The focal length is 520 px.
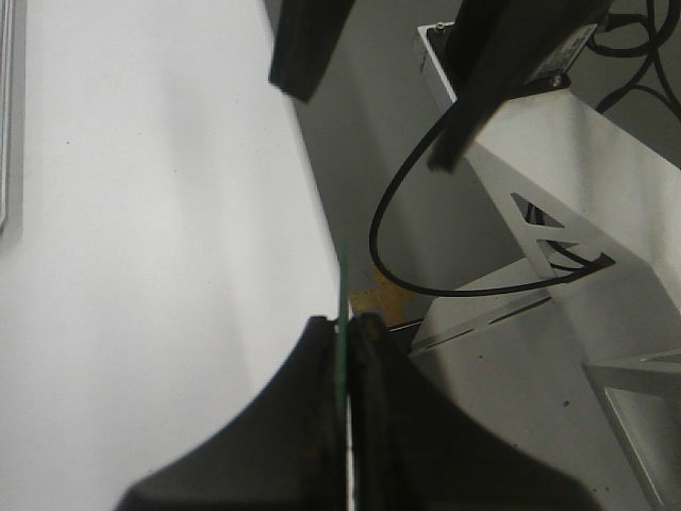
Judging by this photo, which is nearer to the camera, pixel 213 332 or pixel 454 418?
pixel 454 418

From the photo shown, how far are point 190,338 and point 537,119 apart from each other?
0.290 m

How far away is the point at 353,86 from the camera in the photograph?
1404mm

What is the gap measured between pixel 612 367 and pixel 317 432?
0.473m

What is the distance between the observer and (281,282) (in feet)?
1.014

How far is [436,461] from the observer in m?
0.062

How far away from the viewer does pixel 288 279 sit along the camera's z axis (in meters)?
0.311

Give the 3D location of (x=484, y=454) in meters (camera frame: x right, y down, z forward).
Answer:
(0.018, 0.027, 0.064)

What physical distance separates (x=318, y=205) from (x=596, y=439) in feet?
1.326

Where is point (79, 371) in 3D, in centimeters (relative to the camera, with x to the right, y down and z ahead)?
(-13.5, 7.2, 27.2)

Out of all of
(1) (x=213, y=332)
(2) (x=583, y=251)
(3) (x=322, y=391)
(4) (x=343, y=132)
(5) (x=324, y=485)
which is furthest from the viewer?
(4) (x=343, y=132)

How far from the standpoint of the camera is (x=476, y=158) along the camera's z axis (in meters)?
0.391

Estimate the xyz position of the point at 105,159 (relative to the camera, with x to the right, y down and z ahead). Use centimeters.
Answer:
(-14.9, -4.6, 33.3)

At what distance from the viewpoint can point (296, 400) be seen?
81 mm

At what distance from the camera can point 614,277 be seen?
1.457ft

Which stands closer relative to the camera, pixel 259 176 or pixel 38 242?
pixel 38 242

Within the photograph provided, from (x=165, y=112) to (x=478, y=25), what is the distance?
0.745ft

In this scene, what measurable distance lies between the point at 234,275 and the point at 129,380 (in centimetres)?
7.8

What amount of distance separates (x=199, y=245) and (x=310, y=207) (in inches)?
2.87

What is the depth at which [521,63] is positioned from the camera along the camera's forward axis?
0.398ft

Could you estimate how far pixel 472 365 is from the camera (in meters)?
0.671

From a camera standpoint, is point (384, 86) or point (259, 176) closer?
point (259, 176)

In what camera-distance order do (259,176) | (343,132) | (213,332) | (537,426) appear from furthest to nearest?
1. (343,132)
2. (537,426)
3. (259,176)
4. (213,332)
